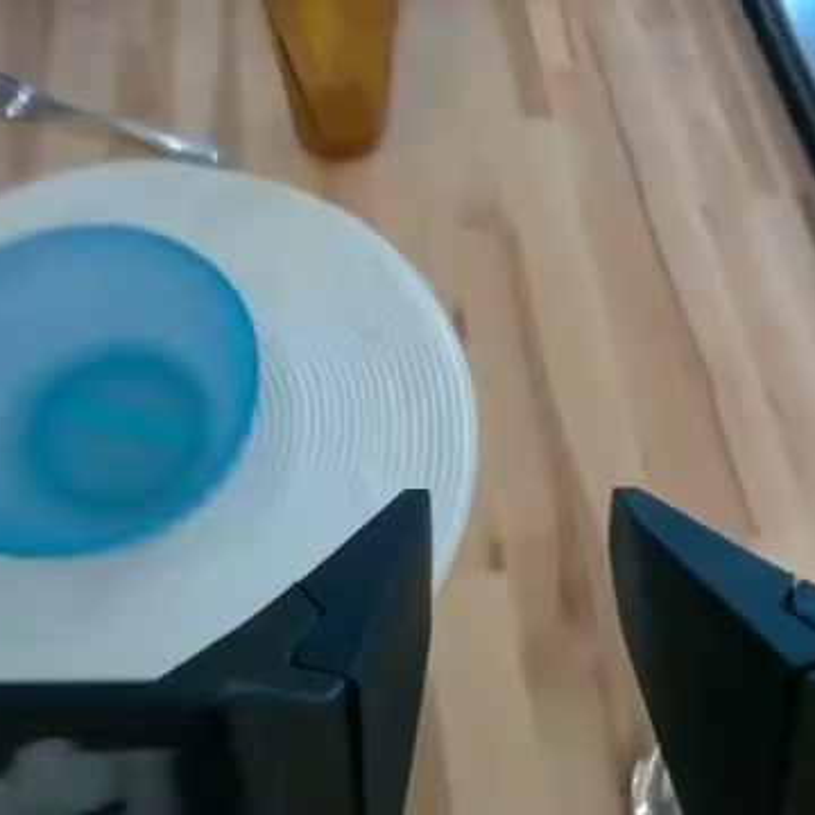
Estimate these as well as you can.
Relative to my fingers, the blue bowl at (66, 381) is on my left.
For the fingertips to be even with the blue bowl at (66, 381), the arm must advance 29.0 cm.
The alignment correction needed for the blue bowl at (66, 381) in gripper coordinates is 23.4 cm left and 7.7 cm down.
